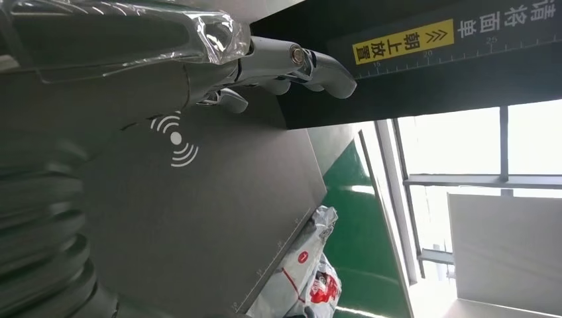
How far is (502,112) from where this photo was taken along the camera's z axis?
1.726m

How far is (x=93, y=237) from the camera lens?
0.652 feet

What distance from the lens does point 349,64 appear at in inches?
12.03
